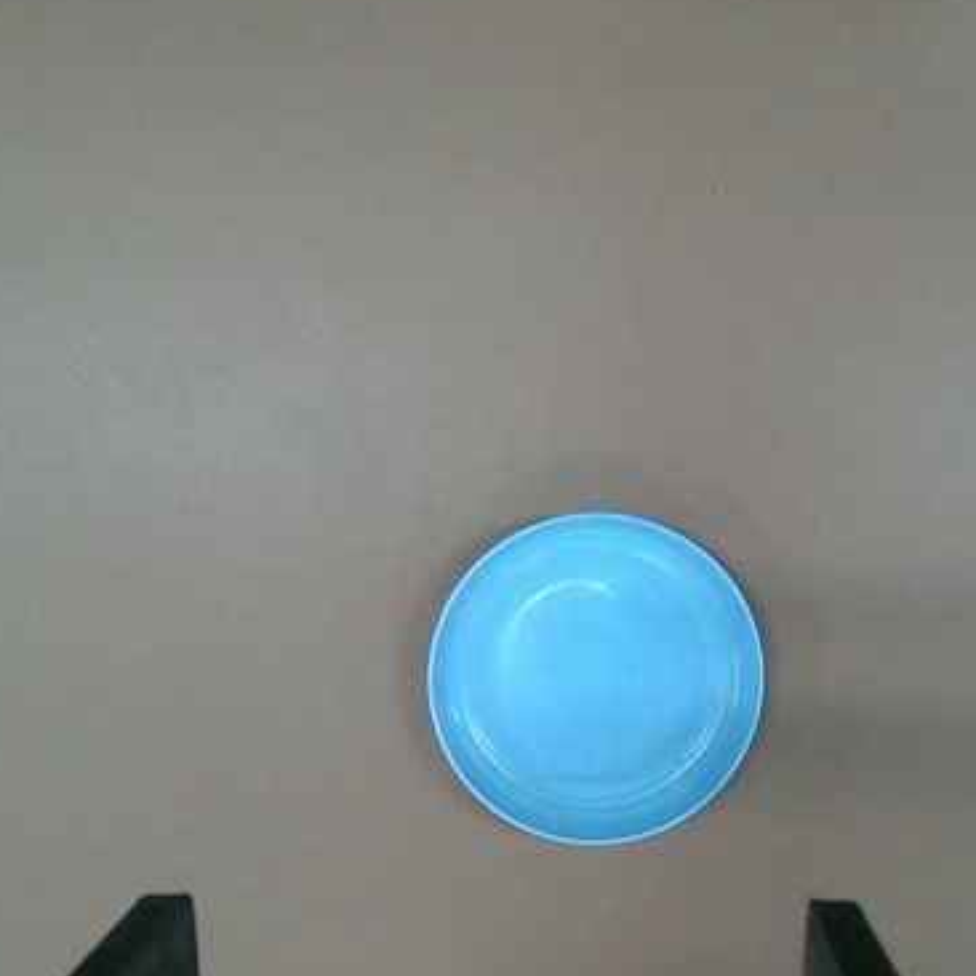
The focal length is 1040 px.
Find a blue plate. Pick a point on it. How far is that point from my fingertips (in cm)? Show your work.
Where the fingertips would meet: pixel (500, 959), depth ≈ 16.4 cm
Blue plate: pixel (596, 670), depth ≈ 63.3 cm
Forward = object depth − fingertip depth = 63.3 − 16.4 = 46.9 cm
Right of the fingertips ≈ 2.9 cm
Down from the fingertips ≈ 0.0 cm
Distance = √(forward² + right² + down²) = √(46.9² + 2.9² + 0.0²) = 47.0 cm
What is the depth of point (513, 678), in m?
0.63
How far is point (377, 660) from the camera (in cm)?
63.5
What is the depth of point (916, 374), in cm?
63.3
